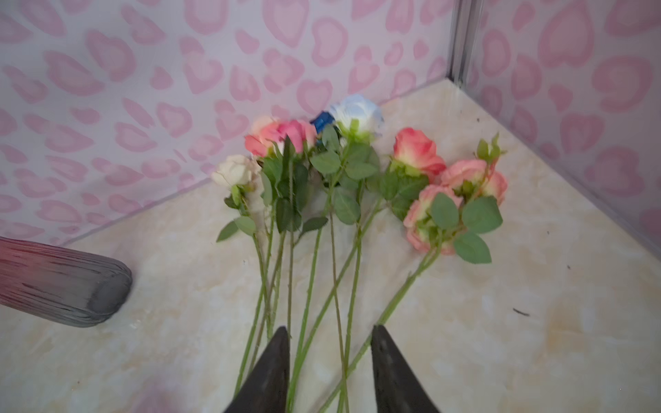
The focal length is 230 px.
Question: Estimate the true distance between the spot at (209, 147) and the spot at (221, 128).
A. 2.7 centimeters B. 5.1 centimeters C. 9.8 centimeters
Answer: B

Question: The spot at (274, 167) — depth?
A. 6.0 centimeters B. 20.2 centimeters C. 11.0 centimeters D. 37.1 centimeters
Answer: D

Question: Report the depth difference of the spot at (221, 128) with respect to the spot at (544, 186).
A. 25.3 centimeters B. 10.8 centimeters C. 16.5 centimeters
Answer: C

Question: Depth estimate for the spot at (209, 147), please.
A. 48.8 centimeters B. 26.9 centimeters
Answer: A

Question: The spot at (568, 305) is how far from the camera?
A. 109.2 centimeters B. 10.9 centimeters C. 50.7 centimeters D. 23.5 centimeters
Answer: D

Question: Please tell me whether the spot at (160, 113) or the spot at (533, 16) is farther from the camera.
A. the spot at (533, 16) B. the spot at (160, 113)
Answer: B

